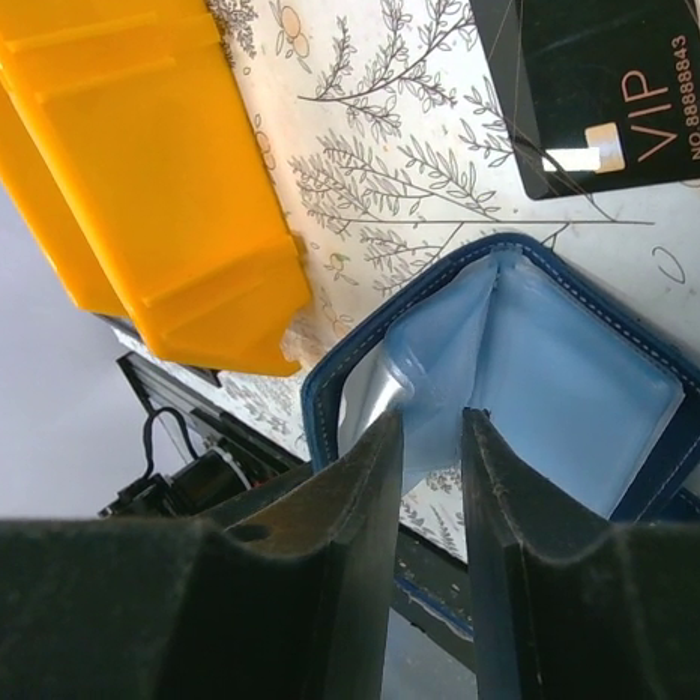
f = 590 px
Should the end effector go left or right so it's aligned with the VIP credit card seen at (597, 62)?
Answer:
right
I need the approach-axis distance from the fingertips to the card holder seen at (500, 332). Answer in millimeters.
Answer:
36 mm
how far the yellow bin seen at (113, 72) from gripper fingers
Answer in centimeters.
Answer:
16.4 cm
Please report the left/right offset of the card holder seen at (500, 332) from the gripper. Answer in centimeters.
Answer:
right 2.1 cm
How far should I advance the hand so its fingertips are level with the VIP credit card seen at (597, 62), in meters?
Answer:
0.051 m
